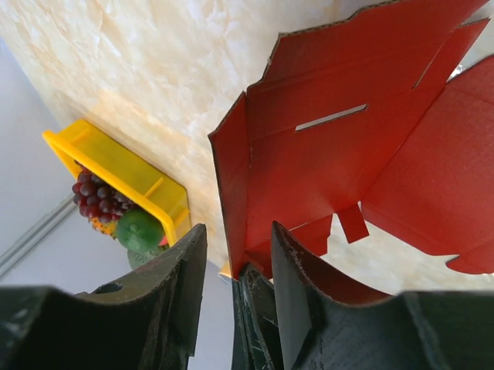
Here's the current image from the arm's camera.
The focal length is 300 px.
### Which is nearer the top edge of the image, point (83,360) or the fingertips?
the fingertips

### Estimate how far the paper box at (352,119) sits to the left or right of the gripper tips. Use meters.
right: 0.052 m

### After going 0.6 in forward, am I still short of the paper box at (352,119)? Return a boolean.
true

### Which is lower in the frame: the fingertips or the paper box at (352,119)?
the fingertips

